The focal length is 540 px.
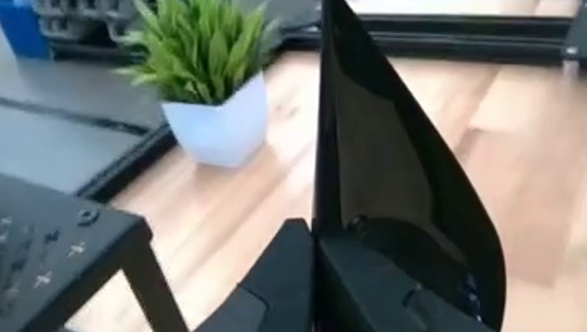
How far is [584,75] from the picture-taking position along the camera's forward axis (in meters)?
0.484

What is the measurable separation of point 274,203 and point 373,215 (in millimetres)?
298

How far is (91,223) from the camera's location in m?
0.200

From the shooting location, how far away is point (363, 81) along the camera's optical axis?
0.108 m

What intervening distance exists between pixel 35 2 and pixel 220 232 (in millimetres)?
3394

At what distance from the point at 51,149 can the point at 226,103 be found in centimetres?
220.8

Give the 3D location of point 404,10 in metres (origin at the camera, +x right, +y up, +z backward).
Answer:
(0.137, 0.192, -0.665)

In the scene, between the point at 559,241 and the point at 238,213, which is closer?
the point at 559,241

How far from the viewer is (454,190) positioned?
0.408 feet

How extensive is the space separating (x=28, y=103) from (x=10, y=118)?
0.531ft

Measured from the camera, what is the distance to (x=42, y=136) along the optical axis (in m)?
2.491

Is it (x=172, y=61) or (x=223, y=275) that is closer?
(x=223, y=275)

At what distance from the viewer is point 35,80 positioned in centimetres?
311.0

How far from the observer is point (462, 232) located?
0.128 meters

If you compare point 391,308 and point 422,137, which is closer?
point 391,308

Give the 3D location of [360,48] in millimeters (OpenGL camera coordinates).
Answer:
(13, 23, -106)

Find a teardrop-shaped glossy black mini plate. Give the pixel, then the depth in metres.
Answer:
(404, 167), 0.118 metres

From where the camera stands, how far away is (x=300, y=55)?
631 mm
